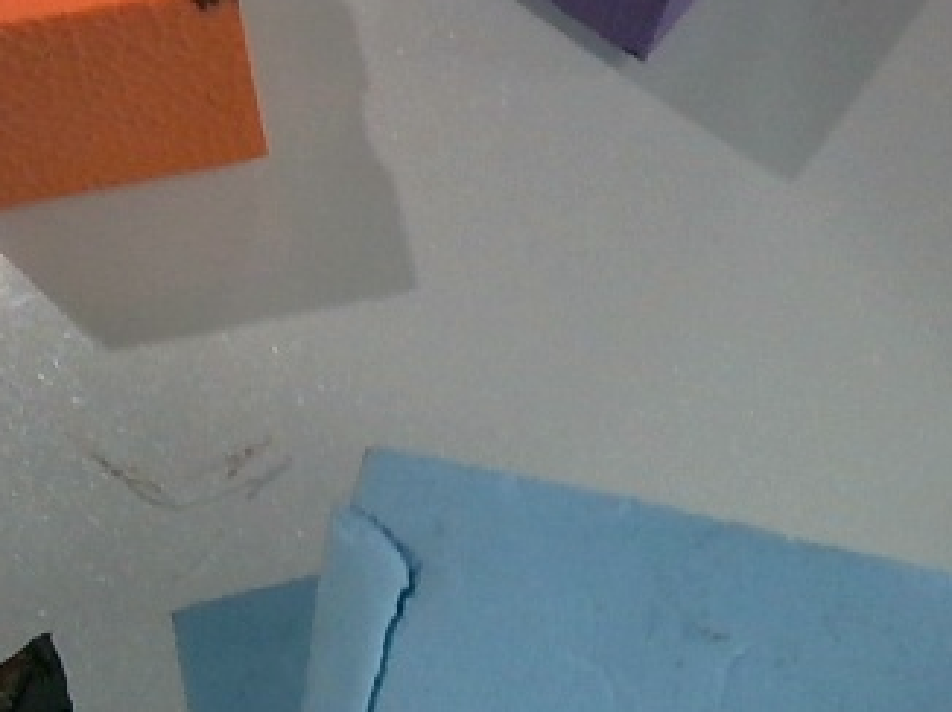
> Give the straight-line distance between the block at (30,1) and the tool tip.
about 0.116 m
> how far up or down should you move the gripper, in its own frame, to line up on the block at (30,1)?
0.034 m up
